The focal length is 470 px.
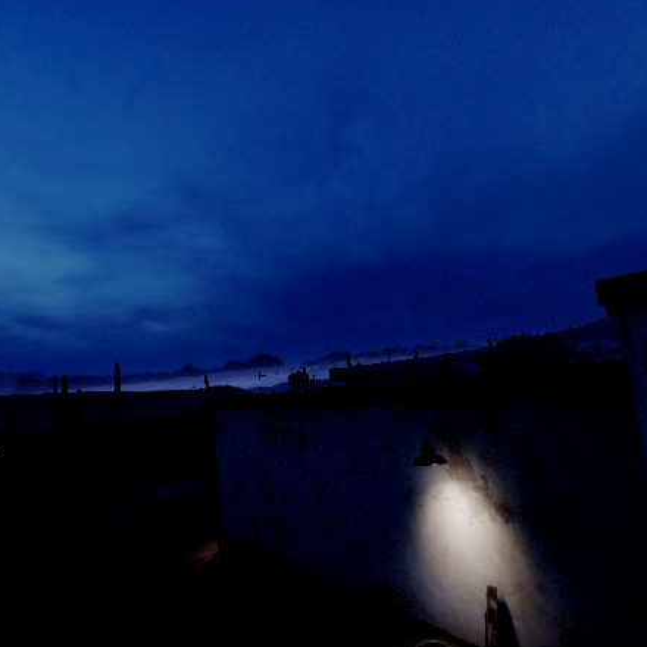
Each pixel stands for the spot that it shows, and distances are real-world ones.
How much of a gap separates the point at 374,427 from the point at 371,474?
0.81 meters

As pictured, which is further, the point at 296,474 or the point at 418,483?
the point at 296,474

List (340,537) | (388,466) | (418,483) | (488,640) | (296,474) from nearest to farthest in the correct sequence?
1. (488,640)
2. (418,483)
3. (388,466)
4. (340,537)
5. (296,474)

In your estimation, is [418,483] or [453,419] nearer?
[453,419]

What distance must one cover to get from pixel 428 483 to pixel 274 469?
448cm

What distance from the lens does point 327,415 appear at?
29.2 feet

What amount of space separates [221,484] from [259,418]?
297cm

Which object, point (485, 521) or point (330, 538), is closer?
point (485, 521)

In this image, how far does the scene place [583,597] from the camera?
5.24m

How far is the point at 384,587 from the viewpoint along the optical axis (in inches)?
304

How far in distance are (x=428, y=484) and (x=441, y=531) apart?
651 millimetres

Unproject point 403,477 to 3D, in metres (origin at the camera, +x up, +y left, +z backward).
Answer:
(-2.41, -1.25, -7.37)

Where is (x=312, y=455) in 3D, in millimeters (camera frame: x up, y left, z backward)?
(-2610, 214, -9302)

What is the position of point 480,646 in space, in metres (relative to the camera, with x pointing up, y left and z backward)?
(-4.29, -2.08, -6.30)

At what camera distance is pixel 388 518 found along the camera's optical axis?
7633mm

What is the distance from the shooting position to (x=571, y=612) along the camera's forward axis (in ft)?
17.5

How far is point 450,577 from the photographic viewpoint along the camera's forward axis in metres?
6.67

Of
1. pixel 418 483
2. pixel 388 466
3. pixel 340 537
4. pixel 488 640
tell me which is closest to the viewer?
pixel 488 640

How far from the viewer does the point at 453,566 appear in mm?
6626

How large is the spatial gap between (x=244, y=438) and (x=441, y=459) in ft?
21.3

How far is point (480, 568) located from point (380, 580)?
2.15 metres

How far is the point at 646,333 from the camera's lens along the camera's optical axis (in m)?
3.32

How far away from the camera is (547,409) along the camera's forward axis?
18.1 ft
